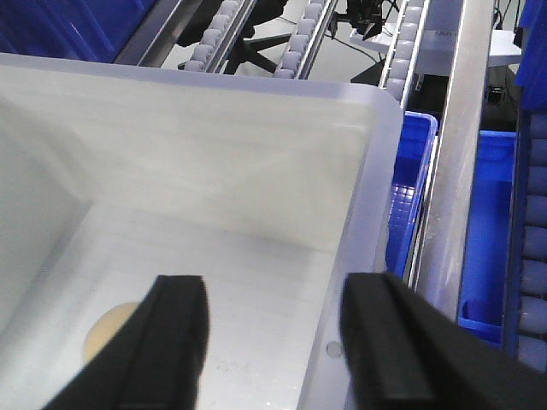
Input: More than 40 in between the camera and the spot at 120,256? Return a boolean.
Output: false
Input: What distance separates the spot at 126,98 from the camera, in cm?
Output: 32.4 cm
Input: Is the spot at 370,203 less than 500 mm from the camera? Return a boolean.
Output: true
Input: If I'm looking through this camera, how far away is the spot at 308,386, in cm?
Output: 17.7 cm
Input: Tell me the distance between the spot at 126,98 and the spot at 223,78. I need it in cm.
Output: 8.6 cm
